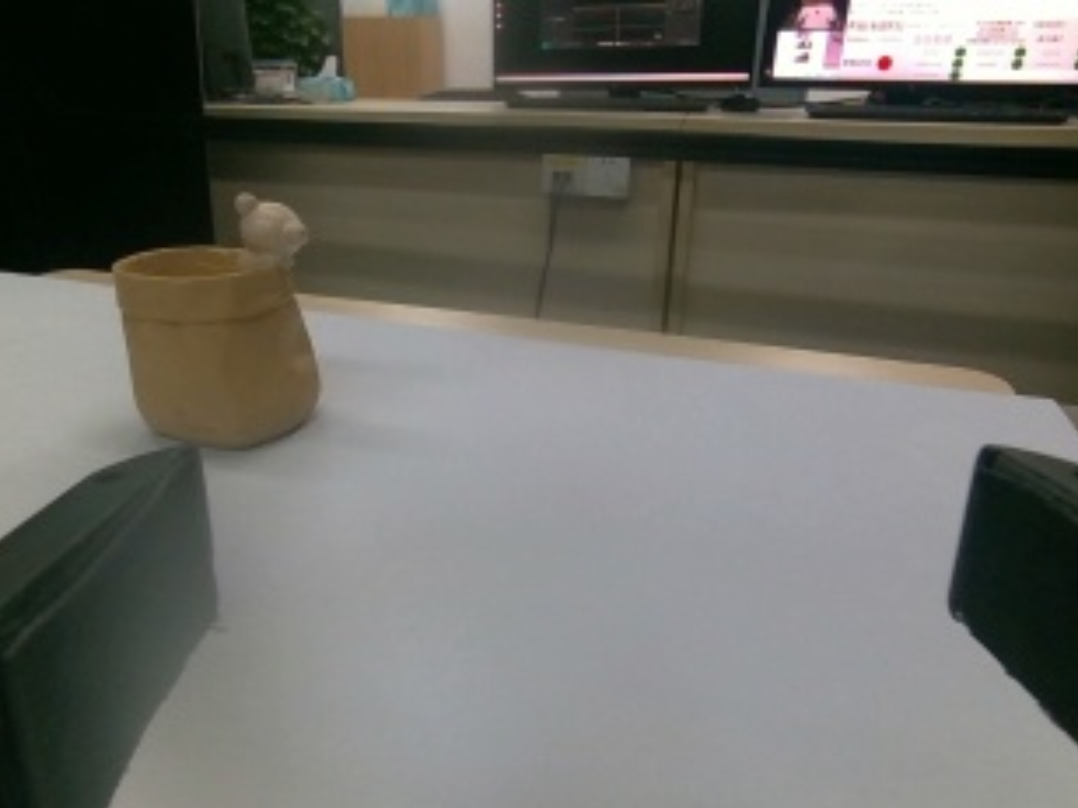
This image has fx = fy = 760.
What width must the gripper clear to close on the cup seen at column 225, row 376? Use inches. 3.0
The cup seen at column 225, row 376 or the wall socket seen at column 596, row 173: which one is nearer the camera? cup
